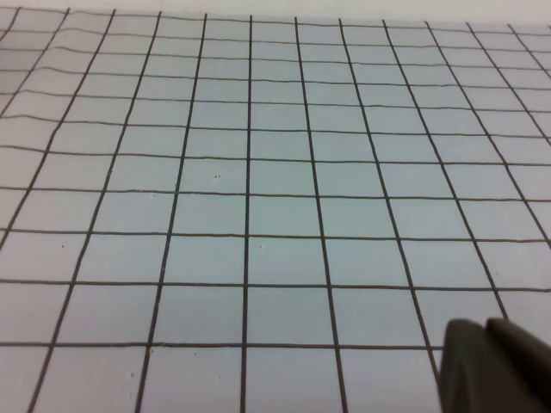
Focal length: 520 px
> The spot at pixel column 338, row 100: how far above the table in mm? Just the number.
0
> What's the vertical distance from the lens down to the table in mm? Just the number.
264
